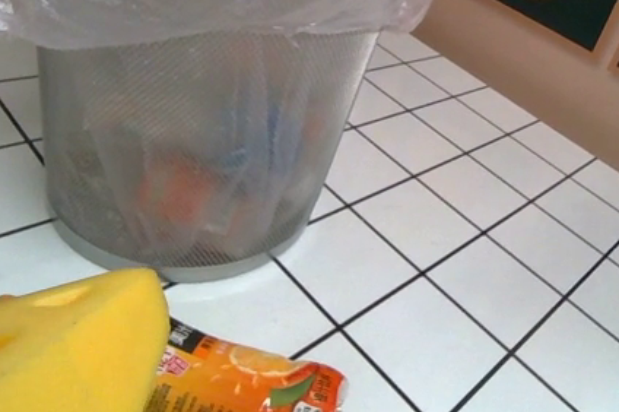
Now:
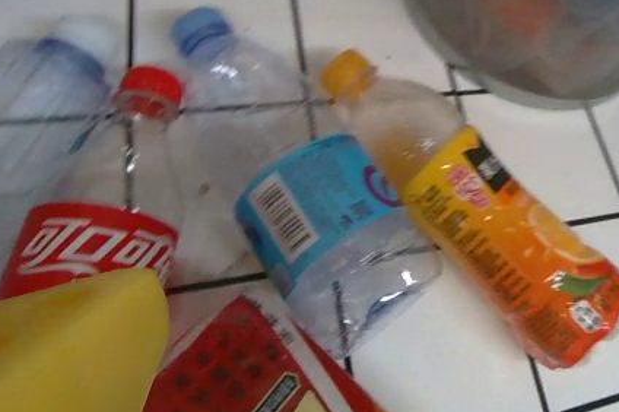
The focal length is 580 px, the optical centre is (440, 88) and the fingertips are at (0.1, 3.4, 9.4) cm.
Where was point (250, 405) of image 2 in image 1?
out of view
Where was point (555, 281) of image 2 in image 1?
[269, 400]
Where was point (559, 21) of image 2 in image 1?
[207, 190]
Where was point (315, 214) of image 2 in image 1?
out of view
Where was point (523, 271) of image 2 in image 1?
[238, 408]
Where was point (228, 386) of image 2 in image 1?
out of view
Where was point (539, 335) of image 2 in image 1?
out of view
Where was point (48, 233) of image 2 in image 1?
out of view
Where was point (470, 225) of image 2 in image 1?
[176, 394]
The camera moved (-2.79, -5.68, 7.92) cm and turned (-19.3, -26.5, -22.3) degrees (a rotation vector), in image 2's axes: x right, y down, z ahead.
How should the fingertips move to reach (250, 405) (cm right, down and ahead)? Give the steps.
Match in image 1: out of view, so can't triangulate
Depth by eye ≈ 21.2 cm
Right of the camera ≈ -7.1 cm
Down from the camera ≈ 11.7 cm
Offset = (right, down, depth) - fingertips = (-7.1, 11.7, 21.2) - (0.1, 3.4, 9.4) = (-7.2, 8.3, 11.8) cm
Would the fingertips close on that exact spot? no
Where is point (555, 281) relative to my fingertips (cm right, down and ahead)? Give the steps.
Match in image 1: (269, 400)
Lens distortion: small
With the camera's turn undone = (269, 400) rotated by (19.3, 26.5, 22.3) degrees = (487, 147)
Shift in y = 147 - 281 = -134 px
Pixels from centre = 147 - 88 = 59 px
Depth = (focal length * move down - pixels from centre * move ahead) / shift = (580 * (-5.68) - 59 * 7.92) / (-134) = (-3294.4 - 467.28) / (-134) = -3761.68 / (-134) = 28.1 cm
Right of the camera = (x - centre x) * depth / focal length = (555 - 440) * 28.1 / 580 = 5.6 cm
Down from the camera = (y - centre y) * depth / focal length = (281 - 88) * 28.1 / 580 = 9.4 cm
Offset = (right, down, depth) - fingertips = (5.6, 9.4, 28.1) - (0.1, 3.4, 9.4) = (5.5, 6.0, 18.7) cm
Would the fingertips close on that exact spot? no
